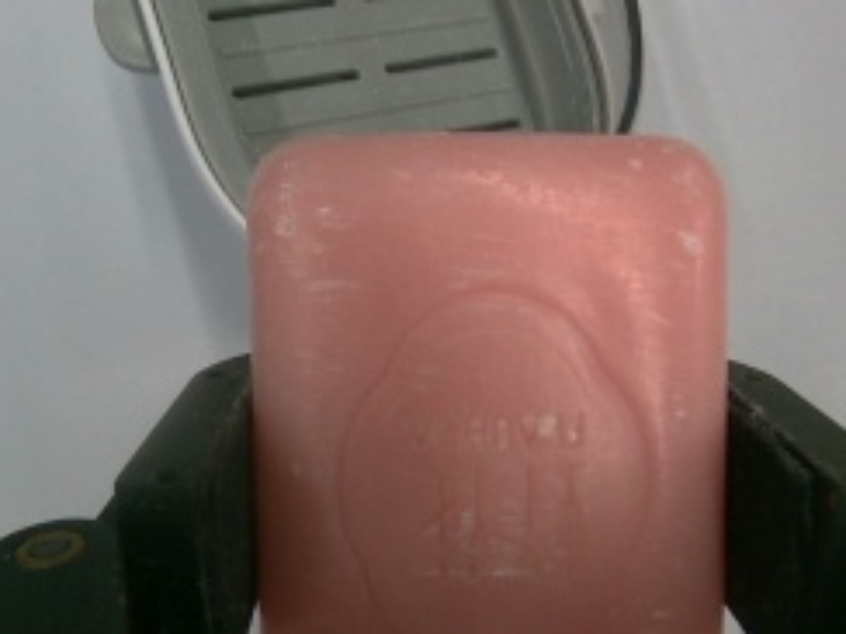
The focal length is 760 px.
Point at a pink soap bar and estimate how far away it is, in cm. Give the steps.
Location: (487, 268)
Endpoints: (258, 462), (722, 462)
Span in pixels = 722 - 258 = 464 px
Physical span ≈ 5.1 cm
Distance from the camera = focal length * physical span / span in pixels = 760 * 5.1 / 464 = 8.4 cm
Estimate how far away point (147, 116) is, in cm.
18.7
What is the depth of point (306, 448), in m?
0.080
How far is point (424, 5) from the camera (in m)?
0.187
